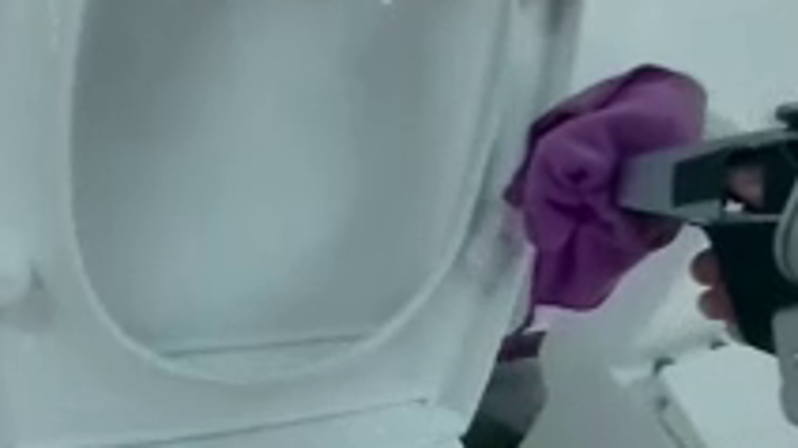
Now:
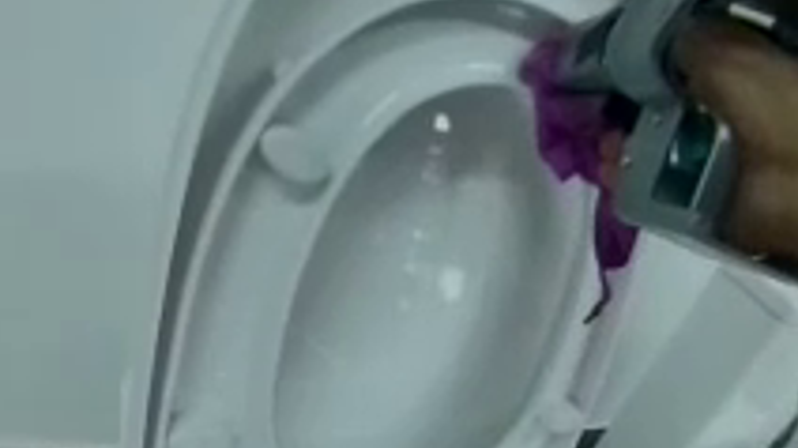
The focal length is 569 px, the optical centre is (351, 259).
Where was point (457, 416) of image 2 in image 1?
[363, 271]
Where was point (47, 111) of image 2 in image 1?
out of view
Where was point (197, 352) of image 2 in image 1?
out of view
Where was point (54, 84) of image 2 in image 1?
out of view
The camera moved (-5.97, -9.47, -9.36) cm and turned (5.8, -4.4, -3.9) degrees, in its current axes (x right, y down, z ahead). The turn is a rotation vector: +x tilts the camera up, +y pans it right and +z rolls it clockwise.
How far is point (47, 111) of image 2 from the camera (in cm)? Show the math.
Match in image 1: out of view, so can't triangulate
Depth ≈ 58.7 cm
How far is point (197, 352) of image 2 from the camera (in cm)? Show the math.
Match in image 1: out of view, so can't triangulate
Depth ≈ 33.9 cm
